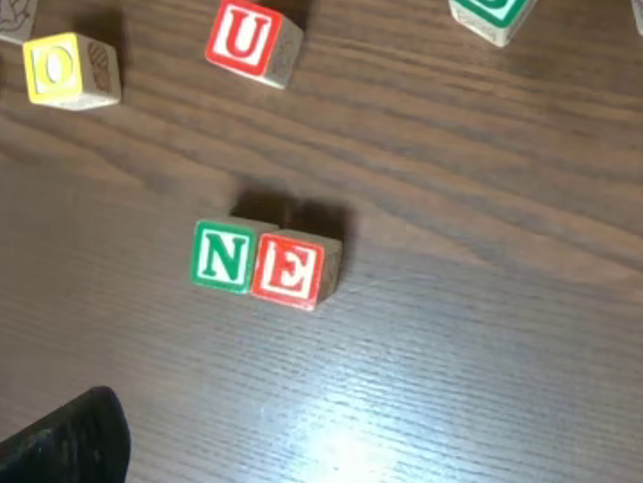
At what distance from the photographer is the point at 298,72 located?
0.934 ft

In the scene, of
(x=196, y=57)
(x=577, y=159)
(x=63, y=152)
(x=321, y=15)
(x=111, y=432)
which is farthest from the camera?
(x=63, y=152)

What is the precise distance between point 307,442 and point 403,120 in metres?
0.167

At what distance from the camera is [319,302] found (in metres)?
0.265

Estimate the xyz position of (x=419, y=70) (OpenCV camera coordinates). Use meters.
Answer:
(0.046, -0.081, 0.267)

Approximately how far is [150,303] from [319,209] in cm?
10.6

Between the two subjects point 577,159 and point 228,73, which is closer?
point 577,159

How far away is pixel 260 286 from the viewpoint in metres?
0.267

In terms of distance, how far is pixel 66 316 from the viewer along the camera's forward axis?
33.6 cm

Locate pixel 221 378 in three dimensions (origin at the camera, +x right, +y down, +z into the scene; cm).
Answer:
(-5.0, 7.0, 31.1)

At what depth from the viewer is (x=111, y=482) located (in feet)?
0.322

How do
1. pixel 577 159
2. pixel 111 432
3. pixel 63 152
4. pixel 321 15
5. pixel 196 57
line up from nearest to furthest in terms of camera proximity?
pixel 111 432, pixel 577 159, pixel 321 15, pixel 196 57, pixel 63 152

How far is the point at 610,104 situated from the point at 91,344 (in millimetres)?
291

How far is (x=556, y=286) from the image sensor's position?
0.838 feet

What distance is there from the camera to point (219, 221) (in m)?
0.272

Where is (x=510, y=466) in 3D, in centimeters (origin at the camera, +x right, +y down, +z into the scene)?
(8.9, 10.6, 26.9)

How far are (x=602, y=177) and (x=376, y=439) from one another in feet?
0.543

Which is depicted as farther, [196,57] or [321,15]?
[196,57]

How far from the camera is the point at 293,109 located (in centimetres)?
28.7

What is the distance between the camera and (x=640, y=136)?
0.239 metres

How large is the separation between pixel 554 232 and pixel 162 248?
198mm

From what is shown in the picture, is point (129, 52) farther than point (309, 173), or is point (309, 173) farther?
point (129, 52)
